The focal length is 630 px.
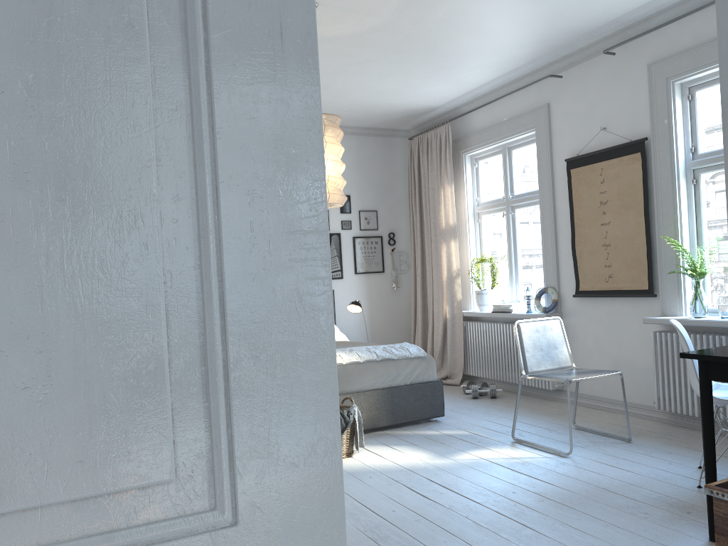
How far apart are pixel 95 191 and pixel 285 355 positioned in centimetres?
25

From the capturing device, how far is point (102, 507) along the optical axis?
60 centimetres

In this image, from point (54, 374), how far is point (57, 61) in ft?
0.95

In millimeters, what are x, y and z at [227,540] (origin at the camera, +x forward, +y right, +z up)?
(647, -140, -263)

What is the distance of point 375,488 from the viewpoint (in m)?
3.43

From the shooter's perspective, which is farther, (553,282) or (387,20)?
(553,282)

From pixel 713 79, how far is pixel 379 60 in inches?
91.9

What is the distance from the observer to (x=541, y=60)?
5109 millimetres

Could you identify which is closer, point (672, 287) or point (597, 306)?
point (672, 287)

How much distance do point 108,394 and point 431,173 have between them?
6209mm

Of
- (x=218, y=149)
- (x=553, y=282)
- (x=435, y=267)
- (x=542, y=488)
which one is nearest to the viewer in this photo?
(x=218, y=149)

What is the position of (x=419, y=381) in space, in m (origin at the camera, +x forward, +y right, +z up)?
(4.82, 0.43, -0.74)

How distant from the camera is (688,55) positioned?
4157mm

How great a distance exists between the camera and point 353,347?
194 inches

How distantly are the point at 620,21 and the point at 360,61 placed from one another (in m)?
1.88

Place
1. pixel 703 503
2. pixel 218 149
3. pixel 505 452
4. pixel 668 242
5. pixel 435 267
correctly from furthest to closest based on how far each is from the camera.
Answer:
1. pixel 435 267
2. pixel 668 242
3. pixel 505 452
4. pixel 703 503
5. pixel 218 149

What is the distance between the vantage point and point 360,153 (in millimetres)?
7069

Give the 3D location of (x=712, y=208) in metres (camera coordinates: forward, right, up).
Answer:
(4.22, 2.34, 0.51)

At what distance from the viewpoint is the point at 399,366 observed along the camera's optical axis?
4.71 meters

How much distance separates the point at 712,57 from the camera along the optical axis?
4.02m

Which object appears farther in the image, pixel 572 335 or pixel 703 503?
pixel 572 335

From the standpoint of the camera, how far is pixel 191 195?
2.12 feet

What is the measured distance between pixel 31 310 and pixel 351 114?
6.12 metres
